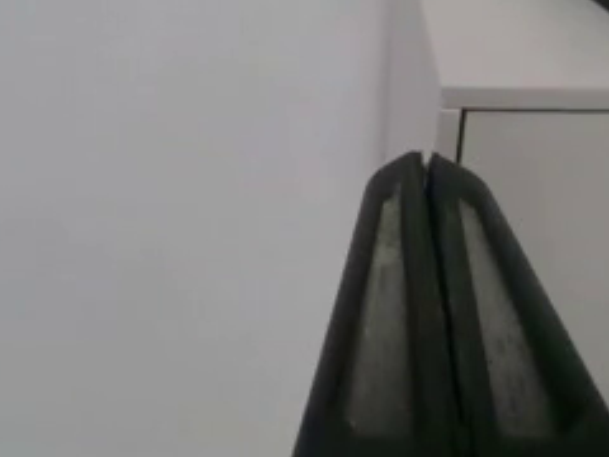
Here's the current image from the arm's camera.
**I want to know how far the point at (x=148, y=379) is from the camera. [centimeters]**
90.7 centimeters

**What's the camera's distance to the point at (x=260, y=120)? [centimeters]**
70.5 centimeters

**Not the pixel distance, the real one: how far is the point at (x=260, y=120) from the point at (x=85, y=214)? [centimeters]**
19.1 centimeters

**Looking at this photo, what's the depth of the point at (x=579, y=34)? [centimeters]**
37.8 centimeters

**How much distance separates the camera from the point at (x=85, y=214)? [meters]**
0.769 meters

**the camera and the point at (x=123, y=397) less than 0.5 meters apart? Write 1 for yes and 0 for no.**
0

